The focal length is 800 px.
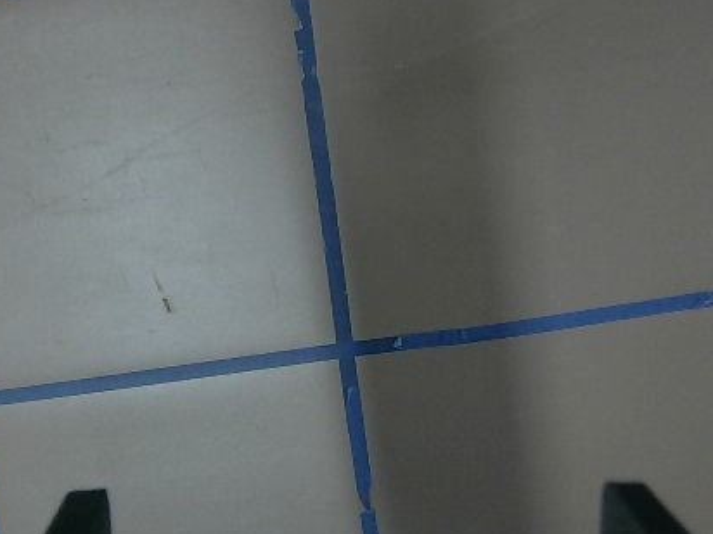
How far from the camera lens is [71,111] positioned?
436 millimetres

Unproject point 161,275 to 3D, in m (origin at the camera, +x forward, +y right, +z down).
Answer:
(0.471, -0.116, 0.005)

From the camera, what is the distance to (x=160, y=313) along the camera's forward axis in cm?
47.8

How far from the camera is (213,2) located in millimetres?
425

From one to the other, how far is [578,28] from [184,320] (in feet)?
0.93

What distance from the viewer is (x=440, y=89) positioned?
1.480 ft

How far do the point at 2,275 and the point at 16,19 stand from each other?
0.15 metres

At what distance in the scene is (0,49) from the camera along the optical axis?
0.42 m

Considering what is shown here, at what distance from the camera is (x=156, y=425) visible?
1.646 ft

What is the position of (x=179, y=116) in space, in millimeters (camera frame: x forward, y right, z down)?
(442, -100, -85)

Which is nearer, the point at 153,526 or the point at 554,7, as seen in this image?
the point at 554,7

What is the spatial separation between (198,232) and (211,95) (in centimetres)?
8.1

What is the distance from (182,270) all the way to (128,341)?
0.06 meters

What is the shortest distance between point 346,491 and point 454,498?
0.07m

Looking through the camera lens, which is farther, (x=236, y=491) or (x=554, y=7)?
(x=236, y=491)

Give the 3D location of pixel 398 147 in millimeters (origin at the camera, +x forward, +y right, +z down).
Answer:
(460, 24, -69)

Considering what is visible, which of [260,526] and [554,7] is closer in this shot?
[554,7]

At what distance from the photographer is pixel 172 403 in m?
0.50

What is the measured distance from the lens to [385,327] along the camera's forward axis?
494 mm

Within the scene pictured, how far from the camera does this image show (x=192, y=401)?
0.50 metres

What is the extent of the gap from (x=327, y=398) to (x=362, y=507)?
0.08 metres
